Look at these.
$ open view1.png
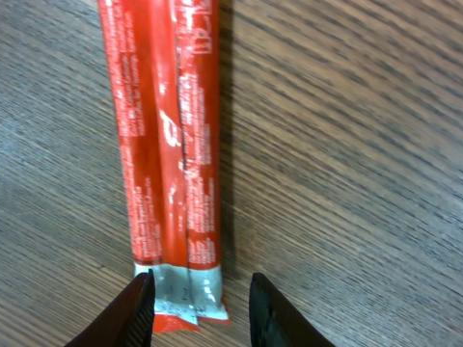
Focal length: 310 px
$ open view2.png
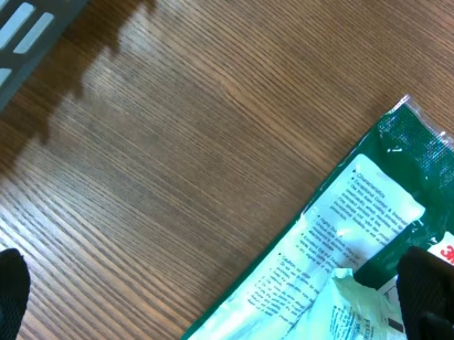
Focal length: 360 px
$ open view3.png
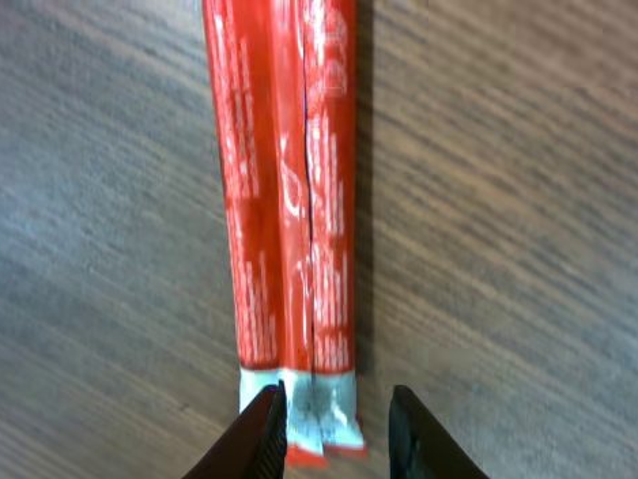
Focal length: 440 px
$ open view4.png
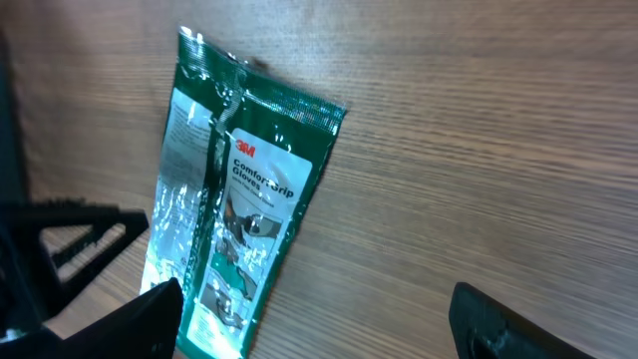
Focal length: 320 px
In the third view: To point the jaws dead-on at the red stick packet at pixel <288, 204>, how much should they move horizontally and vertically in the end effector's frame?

left 1.0 cm, then up 4.0 cm

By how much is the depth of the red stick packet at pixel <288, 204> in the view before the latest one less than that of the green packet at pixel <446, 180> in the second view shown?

13.1 cm

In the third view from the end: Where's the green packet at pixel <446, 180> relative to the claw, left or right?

right

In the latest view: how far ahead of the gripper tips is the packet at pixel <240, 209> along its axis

14.9 cm

